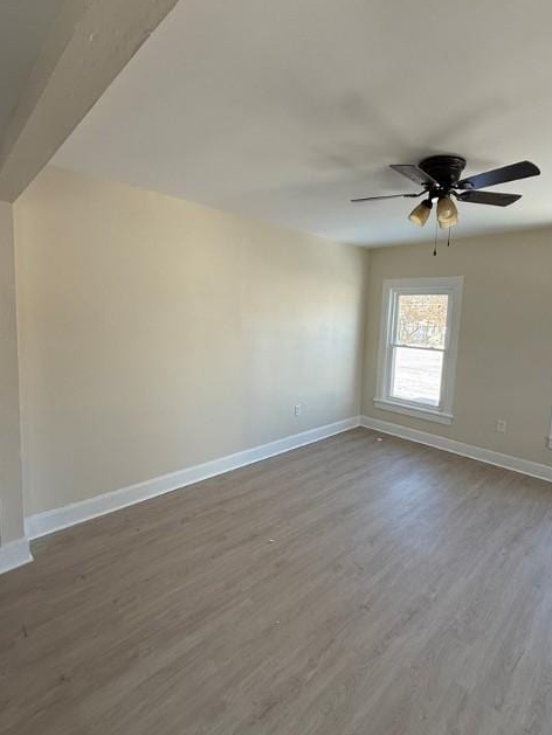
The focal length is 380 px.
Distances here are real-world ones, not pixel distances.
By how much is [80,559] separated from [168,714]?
4.05 ft

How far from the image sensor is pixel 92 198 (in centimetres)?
264

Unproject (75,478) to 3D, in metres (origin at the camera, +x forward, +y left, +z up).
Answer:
(2.85, 1.43, -0.79)

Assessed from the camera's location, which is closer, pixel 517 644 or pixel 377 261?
pixel 517 644

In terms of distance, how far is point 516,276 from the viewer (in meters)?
3.70

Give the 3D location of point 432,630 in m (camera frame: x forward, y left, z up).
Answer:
(1.96, -0.81, -1.35)

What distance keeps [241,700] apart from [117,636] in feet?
2.31

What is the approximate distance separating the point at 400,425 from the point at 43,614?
13.2 feet

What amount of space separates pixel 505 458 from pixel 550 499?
677 mm

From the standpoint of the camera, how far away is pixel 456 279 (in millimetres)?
4154

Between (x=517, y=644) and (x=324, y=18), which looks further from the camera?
(x=517, y=644)

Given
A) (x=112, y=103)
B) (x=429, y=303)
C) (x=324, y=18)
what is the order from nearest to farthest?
(x=324, y=18)
(x=112, y=103)
(x=429, y=303)

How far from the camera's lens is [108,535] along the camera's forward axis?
8.99ft

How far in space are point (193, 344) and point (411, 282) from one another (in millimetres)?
2873

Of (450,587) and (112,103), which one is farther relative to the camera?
(450,587)

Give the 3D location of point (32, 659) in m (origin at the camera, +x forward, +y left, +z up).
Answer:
(1.84, 1.09, -1.31)

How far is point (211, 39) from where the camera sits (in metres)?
1.23

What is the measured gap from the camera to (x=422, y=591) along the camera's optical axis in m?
2.22

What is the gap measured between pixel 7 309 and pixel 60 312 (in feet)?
1.15

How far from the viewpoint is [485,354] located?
3996 mm

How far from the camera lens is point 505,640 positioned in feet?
6.19

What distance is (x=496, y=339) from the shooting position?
3901 mm

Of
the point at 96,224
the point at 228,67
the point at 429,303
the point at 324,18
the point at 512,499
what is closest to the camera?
the point at 324,18
